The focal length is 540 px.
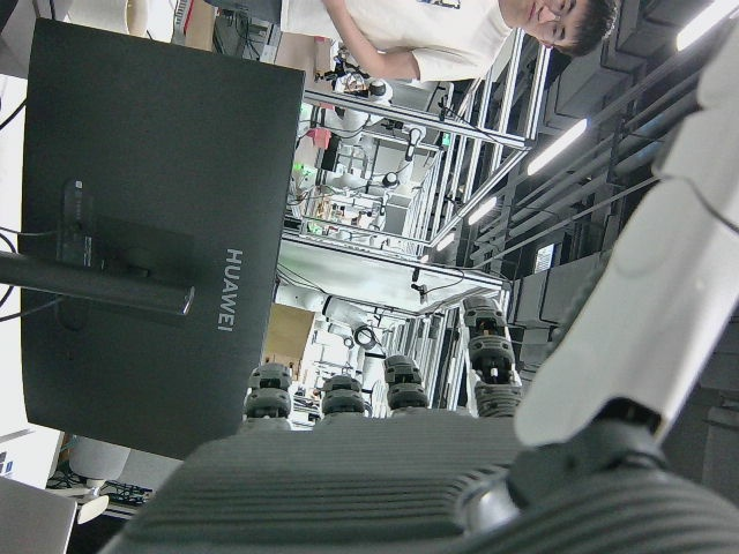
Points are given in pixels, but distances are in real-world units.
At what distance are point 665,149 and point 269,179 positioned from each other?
59.3 cm

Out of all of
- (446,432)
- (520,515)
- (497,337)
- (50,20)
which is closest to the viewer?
(520,515)

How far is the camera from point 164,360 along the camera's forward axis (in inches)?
29.64

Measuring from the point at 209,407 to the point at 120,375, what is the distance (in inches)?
5.33

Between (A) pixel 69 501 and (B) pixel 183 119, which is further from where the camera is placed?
(A) pixel 69 501

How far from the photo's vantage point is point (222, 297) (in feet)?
2.348

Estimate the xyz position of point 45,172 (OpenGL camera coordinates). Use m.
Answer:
(-0.415, 0.139, -0.681)

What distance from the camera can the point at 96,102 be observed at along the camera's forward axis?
2.130ft

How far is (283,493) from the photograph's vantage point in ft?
0.314

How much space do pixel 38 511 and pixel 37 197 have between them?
453 mm

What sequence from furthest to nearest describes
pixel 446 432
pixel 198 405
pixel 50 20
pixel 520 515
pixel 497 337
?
pixel 198 405 > pixel 50 20 > pixel 497 337 > pixel 446 432 > pixel 520 515

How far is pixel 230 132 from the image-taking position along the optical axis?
2.128 feet

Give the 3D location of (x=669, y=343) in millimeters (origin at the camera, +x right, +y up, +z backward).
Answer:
(53, -11, -94)

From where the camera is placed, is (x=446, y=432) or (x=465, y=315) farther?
(x=465, y=315)

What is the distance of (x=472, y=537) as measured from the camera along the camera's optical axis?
0.101 meters

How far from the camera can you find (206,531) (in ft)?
0.289

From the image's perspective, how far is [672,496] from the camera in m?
0.078

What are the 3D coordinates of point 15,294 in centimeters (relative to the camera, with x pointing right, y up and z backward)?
(-53.7, -2.1, -80.5)

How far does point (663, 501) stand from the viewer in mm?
77

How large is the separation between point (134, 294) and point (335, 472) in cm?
59.1

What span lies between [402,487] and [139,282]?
0.604 meters

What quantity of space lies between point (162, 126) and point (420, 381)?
1.795 ft

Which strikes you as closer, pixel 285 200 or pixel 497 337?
pixel 497 337
